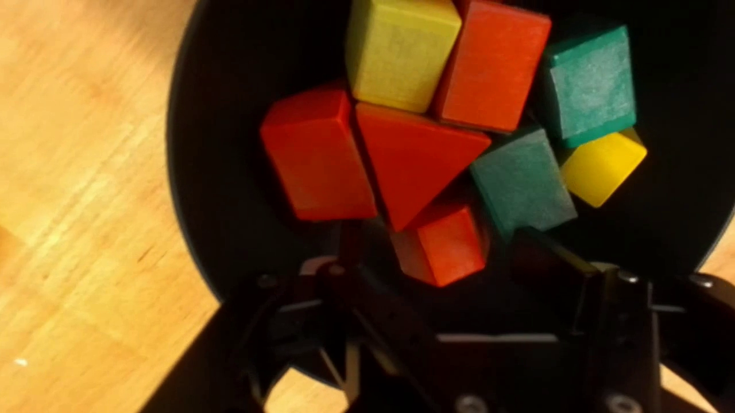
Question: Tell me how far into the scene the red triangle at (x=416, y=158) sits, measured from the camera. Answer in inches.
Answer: Approximately 5.3 in.

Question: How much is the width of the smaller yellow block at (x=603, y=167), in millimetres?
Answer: Around 19 mm, I'd say.

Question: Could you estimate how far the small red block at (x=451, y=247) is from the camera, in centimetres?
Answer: Maybe 15.1 cm.

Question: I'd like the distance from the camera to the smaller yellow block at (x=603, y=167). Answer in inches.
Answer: Looks like 5.8 in.

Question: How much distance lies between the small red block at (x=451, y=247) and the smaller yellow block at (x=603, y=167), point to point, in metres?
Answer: The distance is about 0.060 m.

